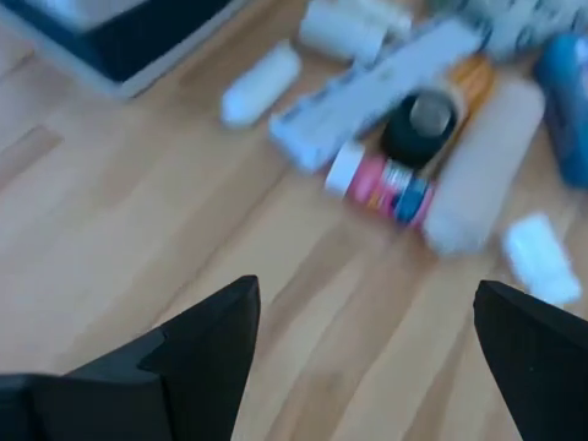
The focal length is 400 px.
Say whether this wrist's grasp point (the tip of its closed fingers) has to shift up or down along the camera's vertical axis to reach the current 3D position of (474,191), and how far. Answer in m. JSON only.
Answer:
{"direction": "up", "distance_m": 0.042}

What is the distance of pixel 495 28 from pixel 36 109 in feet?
1.33

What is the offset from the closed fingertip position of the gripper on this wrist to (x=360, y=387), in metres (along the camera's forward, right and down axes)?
(0.170, 0.027, 0.099)

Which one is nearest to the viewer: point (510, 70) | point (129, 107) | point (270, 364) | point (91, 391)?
point (91, 391)

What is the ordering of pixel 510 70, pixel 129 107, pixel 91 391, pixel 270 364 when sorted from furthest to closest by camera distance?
1. pixel 510 70
2. pixel 129 107
3. pixel 270 364
4. pixel 91 391

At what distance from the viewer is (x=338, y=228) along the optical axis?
31.5 cm

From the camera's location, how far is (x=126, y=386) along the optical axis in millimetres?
51

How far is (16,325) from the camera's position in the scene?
0.27 meters

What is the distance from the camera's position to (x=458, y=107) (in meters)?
0.32

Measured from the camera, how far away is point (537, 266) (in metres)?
0.30

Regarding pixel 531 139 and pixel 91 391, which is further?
pixel 531 139

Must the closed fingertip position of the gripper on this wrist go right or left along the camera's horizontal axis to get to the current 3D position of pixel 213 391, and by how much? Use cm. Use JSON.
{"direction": "left", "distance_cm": 3.6}

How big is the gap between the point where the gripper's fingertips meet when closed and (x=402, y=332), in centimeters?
20.6

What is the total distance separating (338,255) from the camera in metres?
0.31

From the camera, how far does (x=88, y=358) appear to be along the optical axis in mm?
266

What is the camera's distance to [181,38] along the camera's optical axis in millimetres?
336

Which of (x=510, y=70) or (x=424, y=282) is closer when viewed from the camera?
(x=424, y=282)

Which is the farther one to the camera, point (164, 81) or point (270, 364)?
point (164, 81)

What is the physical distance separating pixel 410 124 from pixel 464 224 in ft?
0.28

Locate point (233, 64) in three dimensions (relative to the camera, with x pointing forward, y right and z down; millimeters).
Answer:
(354, -52, -137)

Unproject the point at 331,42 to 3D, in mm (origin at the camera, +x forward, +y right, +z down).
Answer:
(346, 33, -156)

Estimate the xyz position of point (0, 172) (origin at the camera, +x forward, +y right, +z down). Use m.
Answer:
(0.299, -0.206, -0.034)

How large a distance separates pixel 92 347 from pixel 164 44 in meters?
0.23

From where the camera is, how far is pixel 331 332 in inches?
11.34

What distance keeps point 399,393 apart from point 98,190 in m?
0.27

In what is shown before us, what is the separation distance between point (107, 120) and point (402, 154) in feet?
0.77

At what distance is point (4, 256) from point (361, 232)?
25.0cm
